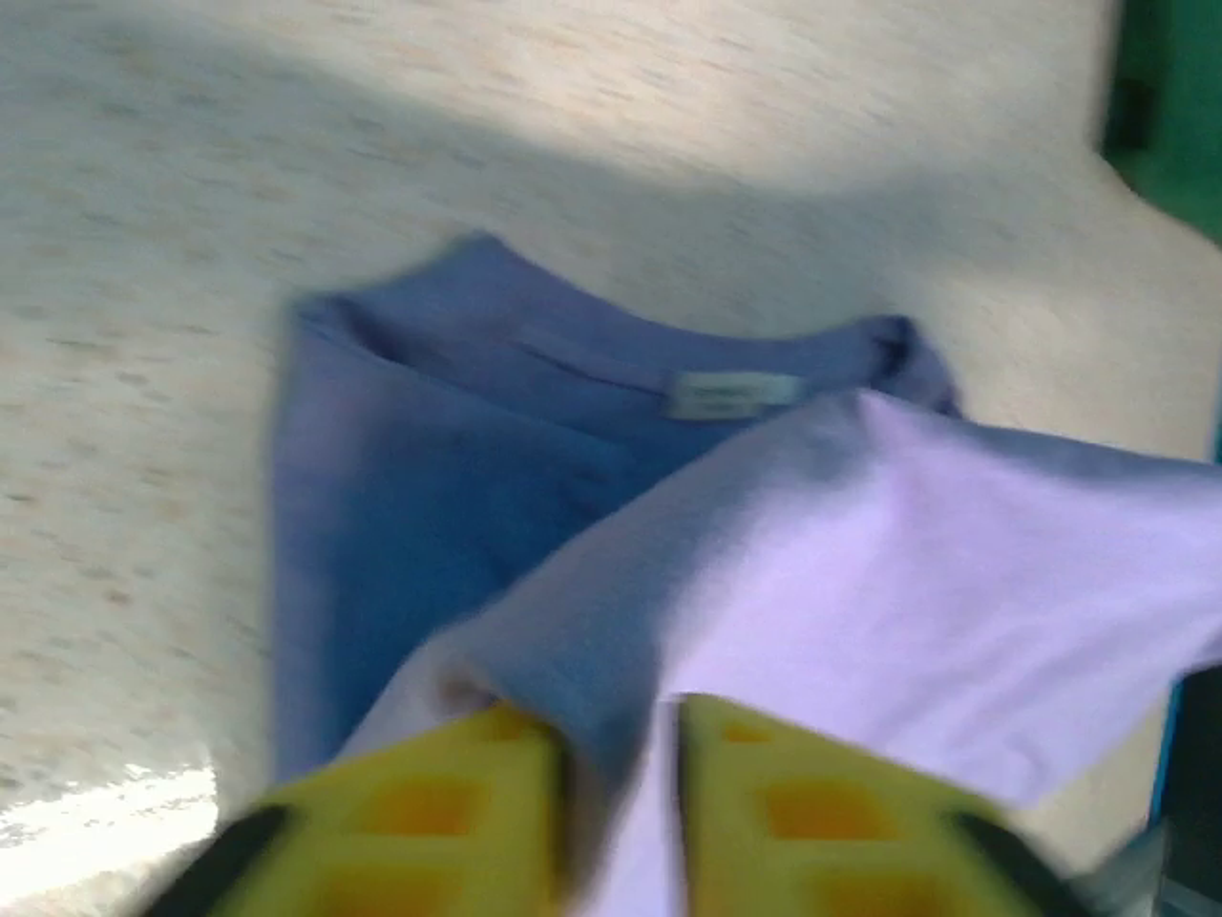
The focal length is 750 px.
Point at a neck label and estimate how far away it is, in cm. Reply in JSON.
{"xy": [730, 396], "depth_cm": 24.3}
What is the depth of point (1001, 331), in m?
0.362
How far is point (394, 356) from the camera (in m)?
0.179
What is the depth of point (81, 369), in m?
0.144
